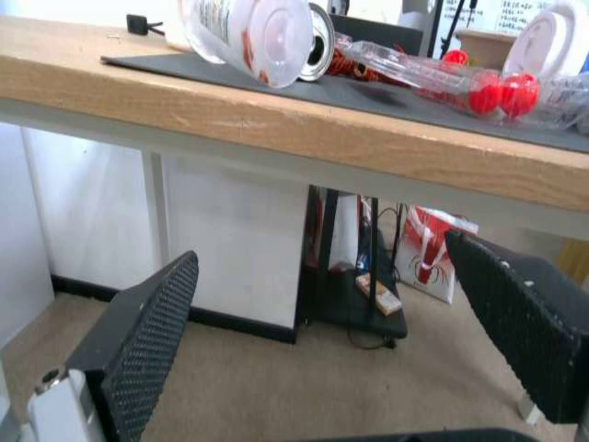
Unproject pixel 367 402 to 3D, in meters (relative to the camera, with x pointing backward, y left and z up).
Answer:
(-0.926, -0.227, -0.408)

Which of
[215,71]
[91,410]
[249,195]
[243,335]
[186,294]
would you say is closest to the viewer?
[91,410]

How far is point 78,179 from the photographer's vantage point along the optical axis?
95.0 centimetres

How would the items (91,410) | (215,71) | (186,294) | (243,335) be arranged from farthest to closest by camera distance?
1. (243,335)
2. (215,71)
3. (186,294)
4. (91,410)

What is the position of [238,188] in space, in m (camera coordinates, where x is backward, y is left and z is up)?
(-0.901, 0.168, 0.084)

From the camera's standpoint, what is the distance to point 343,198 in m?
1.123

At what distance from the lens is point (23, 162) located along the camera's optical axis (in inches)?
35.66

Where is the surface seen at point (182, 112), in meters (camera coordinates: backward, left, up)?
(-0.185, 0.069, 0.053)

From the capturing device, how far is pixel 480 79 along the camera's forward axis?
0.241 meters

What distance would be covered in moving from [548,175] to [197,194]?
876 millimetres

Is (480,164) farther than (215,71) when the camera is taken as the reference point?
No

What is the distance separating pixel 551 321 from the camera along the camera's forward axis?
6.9 cm

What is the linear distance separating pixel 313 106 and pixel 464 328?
4.363ft

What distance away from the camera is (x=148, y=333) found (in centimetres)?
8.2

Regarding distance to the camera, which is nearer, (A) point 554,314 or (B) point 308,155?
(A) point 554,314

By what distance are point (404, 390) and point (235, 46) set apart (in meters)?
0.994

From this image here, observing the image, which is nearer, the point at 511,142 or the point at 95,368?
the point at 95,368

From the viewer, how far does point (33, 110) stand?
0.207 metres

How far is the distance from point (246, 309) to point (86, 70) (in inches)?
35.67

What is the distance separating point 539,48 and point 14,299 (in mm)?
1325

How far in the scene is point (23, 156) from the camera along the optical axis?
0.903 m

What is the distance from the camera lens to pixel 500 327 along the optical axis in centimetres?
8.8

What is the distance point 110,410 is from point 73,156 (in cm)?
109.4
